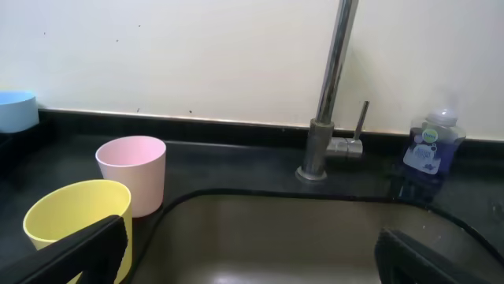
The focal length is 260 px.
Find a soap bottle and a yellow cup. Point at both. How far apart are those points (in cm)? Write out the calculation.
Soap bottle: pixel (436, 135), depth ≈ 42.3 cm
Yellow cup: pixel (90, 200), depth ≈ 24.6 cm
Offset across the image ≈ 46.6 cm
Depth offset = 42.3 - 24.6 = 17.7 cm
Straight-line distance = √(offset across the image² + depth offset²) = √(46.6² + 17.7²) = 49.8 cm
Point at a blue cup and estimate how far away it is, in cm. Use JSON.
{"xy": [18, 102], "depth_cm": 40.2}
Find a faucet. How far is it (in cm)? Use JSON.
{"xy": [324, 146], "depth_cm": 39.8}
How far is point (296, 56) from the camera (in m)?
0.442
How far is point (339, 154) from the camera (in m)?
0.409
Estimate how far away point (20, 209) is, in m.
0.319
